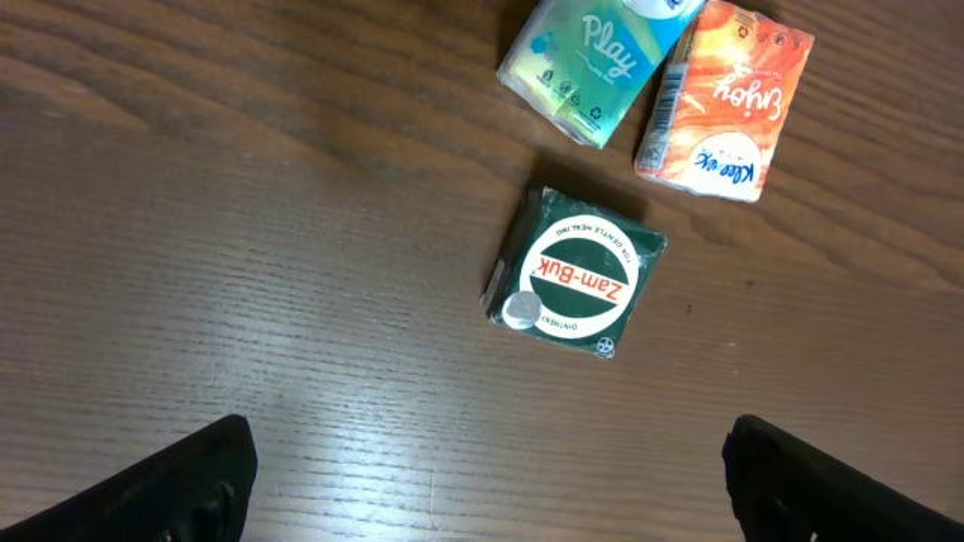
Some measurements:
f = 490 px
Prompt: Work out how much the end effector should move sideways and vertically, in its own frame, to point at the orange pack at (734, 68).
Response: Right: 103mm, up: 60mm

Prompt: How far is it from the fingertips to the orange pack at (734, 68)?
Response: ~189mm

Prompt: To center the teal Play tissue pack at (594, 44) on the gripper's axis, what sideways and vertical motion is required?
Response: Right: 41mm, up: 69mm

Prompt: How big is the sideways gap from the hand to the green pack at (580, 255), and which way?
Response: Right: 41mm

